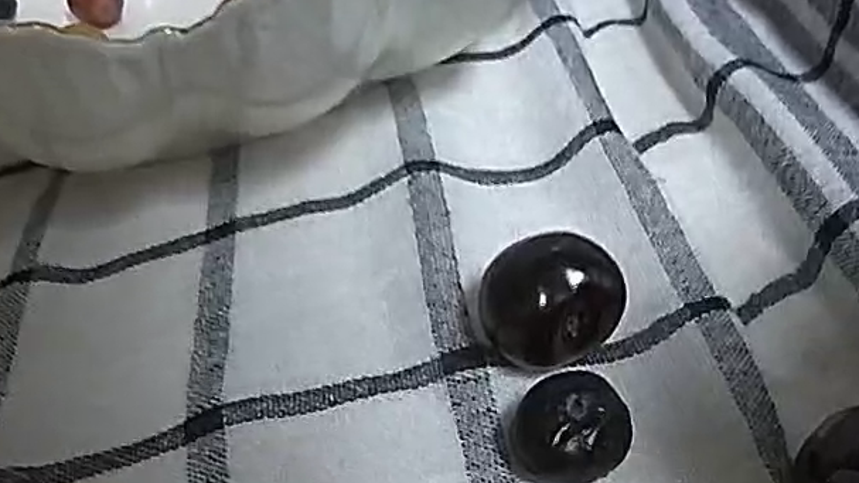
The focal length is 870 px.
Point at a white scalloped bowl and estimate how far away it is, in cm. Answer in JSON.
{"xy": [166, 106], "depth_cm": 18.2}
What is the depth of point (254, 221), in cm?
21.1
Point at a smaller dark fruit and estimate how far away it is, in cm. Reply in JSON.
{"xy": [572, 429], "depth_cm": 15.4}
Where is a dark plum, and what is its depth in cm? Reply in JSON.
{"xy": [549, 299], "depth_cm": 16.3}
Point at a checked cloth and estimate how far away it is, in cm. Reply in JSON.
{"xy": [24, 391], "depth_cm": 17.7}
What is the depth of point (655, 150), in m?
0.219
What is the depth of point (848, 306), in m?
0.177
